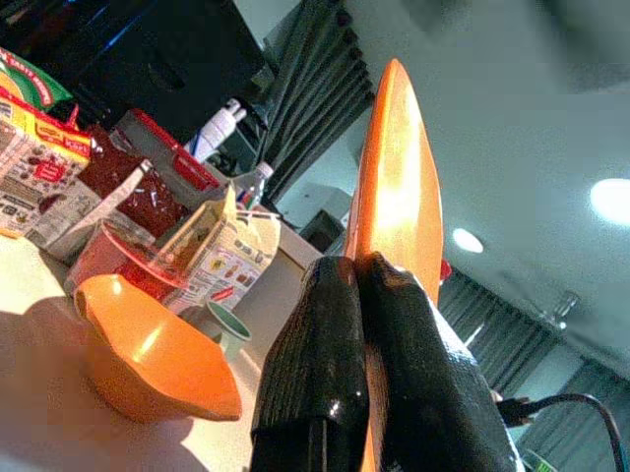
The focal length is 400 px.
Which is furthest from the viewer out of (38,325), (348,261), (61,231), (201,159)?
(201,159)

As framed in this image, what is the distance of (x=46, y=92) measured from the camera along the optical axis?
485 mm

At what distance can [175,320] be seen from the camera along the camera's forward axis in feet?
1.557

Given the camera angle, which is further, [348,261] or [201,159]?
[201,159]

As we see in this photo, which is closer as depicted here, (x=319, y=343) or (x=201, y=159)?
(x=319, y=343)

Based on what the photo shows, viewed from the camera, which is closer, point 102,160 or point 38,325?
point 38,325

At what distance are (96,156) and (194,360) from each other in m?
0.281

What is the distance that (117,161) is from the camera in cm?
51.2

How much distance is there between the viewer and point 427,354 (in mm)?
62

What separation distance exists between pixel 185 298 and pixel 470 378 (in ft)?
1.778

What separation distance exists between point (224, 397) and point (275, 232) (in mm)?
327

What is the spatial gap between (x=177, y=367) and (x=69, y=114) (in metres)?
0.377

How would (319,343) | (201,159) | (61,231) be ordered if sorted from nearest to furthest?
(319,343) → (61,231) → (201,159)

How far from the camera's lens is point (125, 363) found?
0.309 m

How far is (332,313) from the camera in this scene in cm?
6.8

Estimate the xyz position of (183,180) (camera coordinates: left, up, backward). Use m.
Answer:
(0.211, 0.088, -0.626)

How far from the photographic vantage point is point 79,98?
56.7 centimetres

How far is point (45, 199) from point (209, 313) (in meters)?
0.234

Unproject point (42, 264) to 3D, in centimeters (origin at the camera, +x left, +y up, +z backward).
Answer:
(31.7, -3.2, -45.9)

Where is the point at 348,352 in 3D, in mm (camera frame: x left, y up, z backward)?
(-5, -18, -62)

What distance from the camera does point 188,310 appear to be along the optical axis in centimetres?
55.4

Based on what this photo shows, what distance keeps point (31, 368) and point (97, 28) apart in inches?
19.02

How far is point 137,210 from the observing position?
53.7 cm
